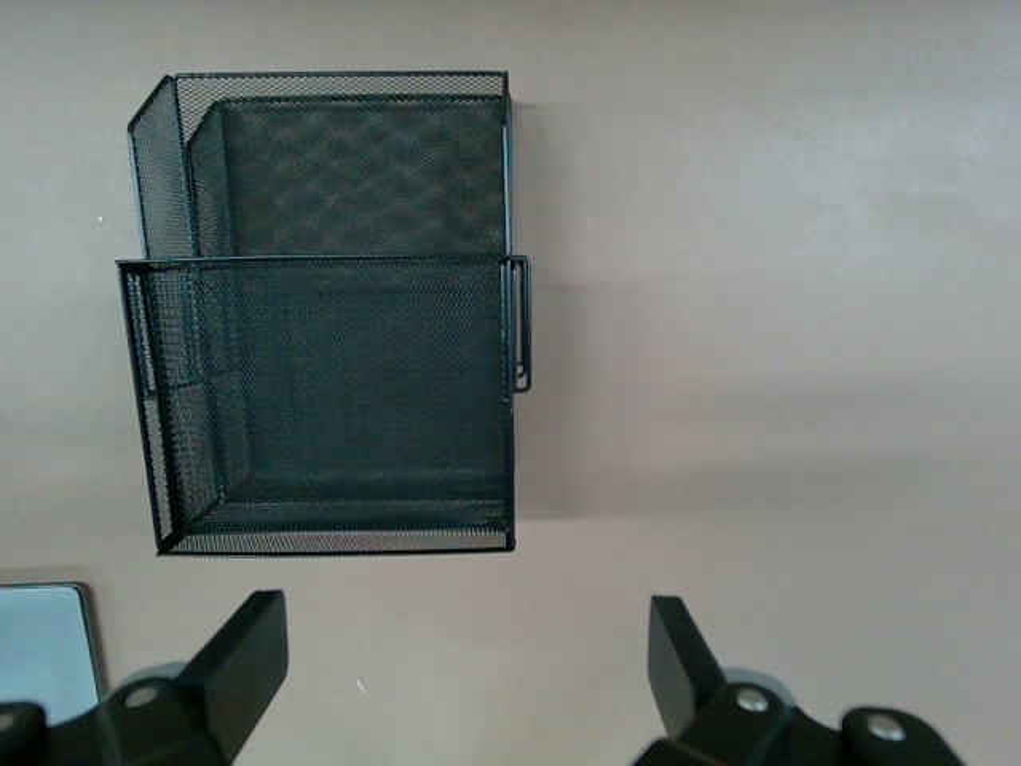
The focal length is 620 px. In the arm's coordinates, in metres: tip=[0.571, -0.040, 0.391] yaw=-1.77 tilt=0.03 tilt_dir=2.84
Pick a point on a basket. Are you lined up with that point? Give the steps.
Basket: pixel (327, 299)
Spot straight below the gripper: (499, 388)
Offset right in the picture ≈ -0.147 m
Offset up in the picture ≈ 0.078 m
Picture right, in the arm's axes = (cos(yaw), sin(yaw)) = (cos(-1.77), sin(-1.77)) = (-0.198, -0.980)
Picture up, in the arm's axes = (-sin(yaw), cos(yaw)) = (0.980, -0.198)
Move = offset right * picture right + offset up * picture up = -0.147 * (-0.198, -0.980) + 0.078 * (0.980, -0.198) = (0.106, 0.129) m
New position = tip + move = (0.571, -0.040) + (0.106, 0.129) = (0.677, 0.089) m
Length of the move = sqrt(0.106^2 + 0.129^2) = 0.167 m
Lined up (within 0.02 m)? 0.167 >= 0.02, so no
